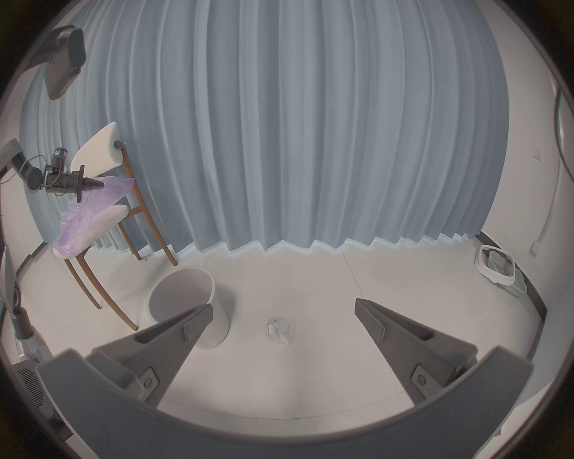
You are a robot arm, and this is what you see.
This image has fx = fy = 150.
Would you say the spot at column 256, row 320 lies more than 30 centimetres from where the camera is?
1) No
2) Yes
2
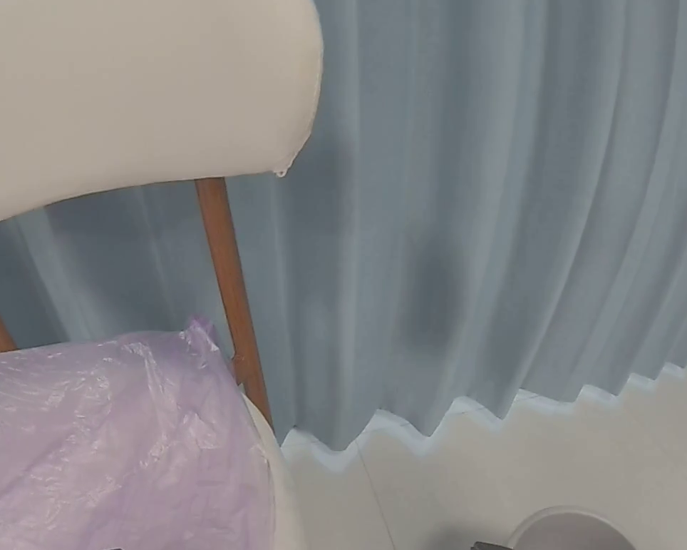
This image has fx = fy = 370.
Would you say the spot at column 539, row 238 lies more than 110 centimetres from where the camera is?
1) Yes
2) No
2
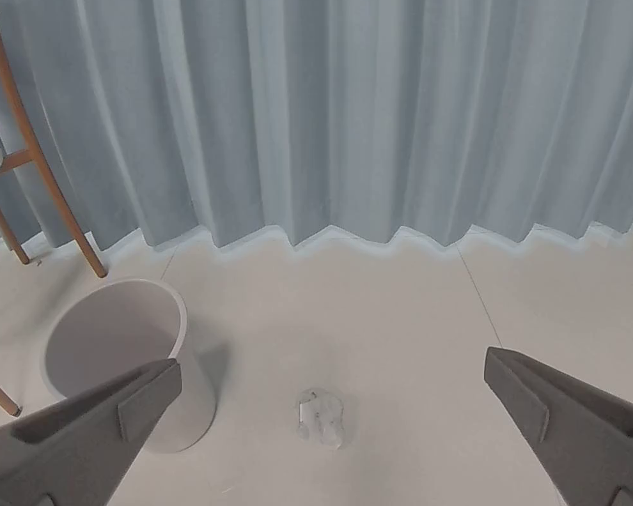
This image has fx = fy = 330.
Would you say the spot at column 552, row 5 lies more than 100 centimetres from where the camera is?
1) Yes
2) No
2
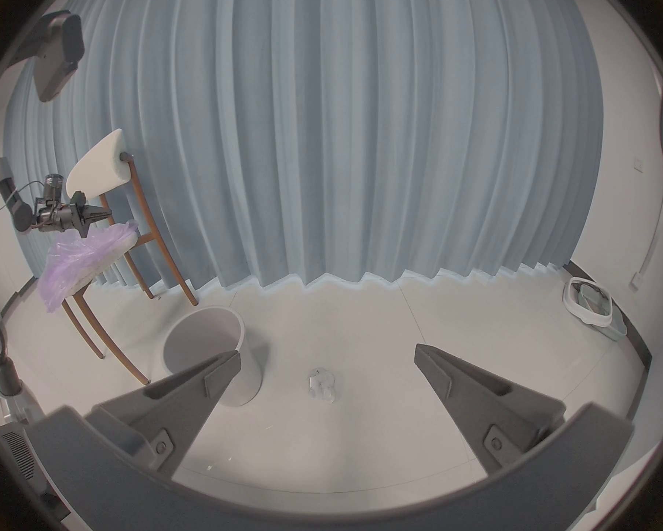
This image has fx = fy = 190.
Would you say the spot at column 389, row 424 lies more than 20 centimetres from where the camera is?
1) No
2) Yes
2
